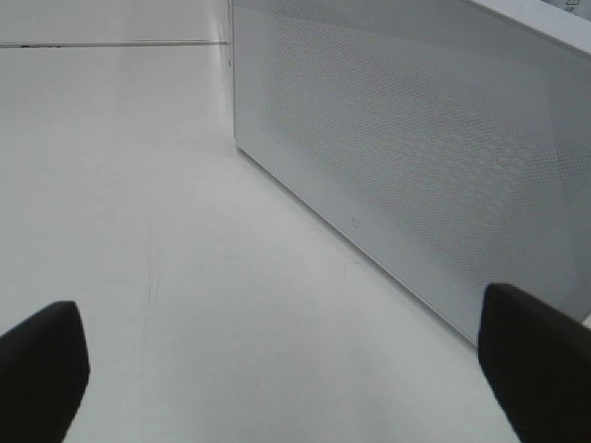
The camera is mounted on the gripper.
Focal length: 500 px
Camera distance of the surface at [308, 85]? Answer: about 40.0 cm
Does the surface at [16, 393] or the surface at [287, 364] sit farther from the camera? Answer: the surface at [287, 364]
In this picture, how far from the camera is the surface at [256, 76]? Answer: about 44.9 cm
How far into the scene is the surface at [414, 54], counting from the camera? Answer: about 30.9 cm
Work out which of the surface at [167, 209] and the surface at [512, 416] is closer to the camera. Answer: the surface at [512, 416]
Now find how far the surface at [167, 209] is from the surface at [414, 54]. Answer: about 28.3 cm
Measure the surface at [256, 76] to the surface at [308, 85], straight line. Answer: about 7.1 cm
